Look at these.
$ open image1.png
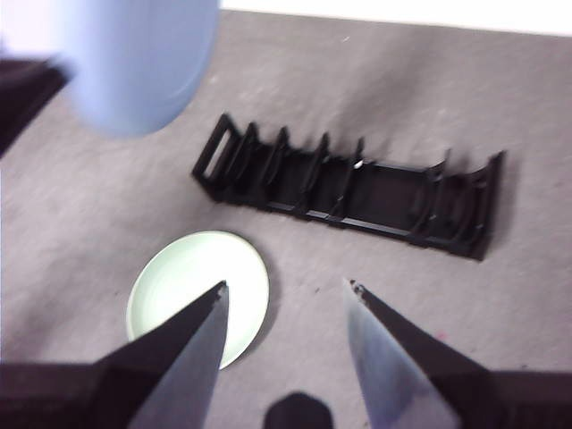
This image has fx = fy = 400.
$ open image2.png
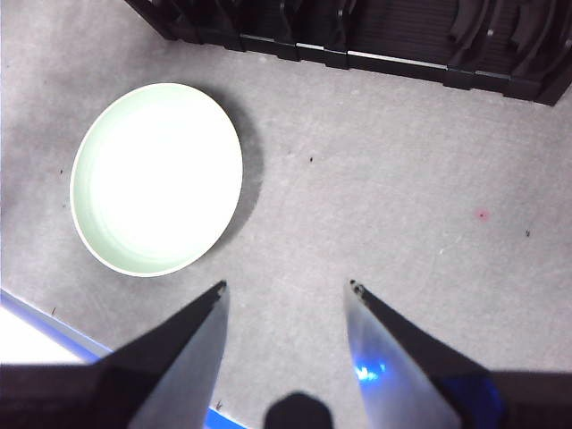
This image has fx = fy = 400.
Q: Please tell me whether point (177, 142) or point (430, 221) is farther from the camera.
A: point (177, 142)
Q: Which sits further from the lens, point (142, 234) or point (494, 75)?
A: point (142, 234)
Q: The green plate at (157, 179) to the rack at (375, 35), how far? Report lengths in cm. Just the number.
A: 26.7
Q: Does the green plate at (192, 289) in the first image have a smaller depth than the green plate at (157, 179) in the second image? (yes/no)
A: No.
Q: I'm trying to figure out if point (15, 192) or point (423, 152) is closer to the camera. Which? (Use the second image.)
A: point (423, 152)
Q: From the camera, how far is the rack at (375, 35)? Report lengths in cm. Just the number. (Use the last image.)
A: 38.3
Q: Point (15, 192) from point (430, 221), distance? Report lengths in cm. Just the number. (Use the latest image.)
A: 48.0
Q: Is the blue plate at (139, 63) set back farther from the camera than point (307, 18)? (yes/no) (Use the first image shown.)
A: No.
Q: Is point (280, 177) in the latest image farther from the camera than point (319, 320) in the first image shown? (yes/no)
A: No.
